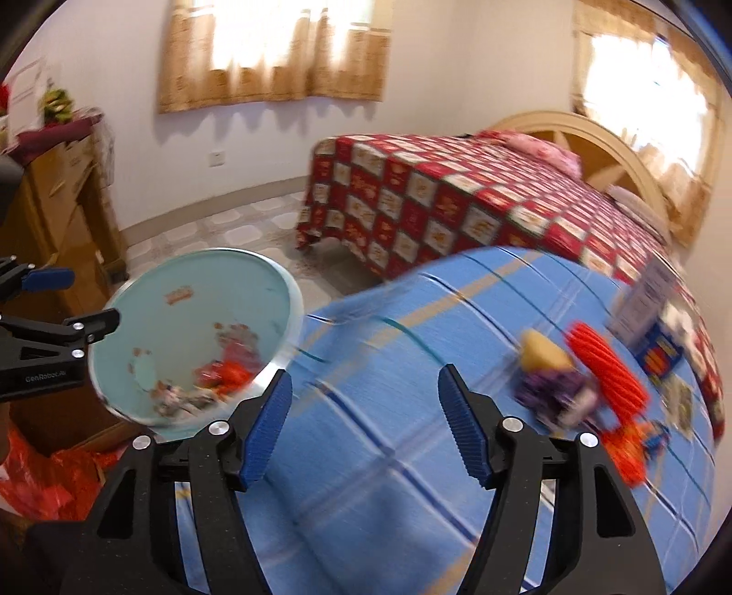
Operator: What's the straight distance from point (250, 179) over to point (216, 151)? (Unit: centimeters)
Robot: 33 centimetres
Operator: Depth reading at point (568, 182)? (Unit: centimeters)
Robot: 131 centimetres
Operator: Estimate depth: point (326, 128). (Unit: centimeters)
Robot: 174 centimetres
